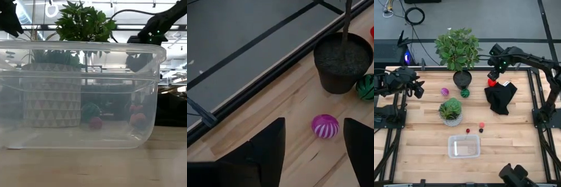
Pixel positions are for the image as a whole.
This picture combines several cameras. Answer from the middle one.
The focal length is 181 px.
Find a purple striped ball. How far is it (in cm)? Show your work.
Location: (325, 127)
Edges: (311, 126), (338, 126)
Apparent size = 338 − 311 = 27 px
Actual size ≈ 5.4 cm
Distance from the camera = focal length × actual size ÷ apparent size = 181 × 5.4 ÷ 27 = 36.2 cm
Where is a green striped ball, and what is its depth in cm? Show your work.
Location: (371, 87)
Edges: (371, 74), (371, 101)
Apparent size = 101 − 74 = 27 px
Actual size ≈ 5.8 cm
Distance from the camera = focal length × actual size ÷ apparent size = 181 × 5.8 ÷ 27 = 38.9 cm
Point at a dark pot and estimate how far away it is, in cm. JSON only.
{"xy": [343, 64], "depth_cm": 36.9}
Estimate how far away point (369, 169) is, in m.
0.076
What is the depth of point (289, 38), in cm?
183.7
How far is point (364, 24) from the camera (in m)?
0.562
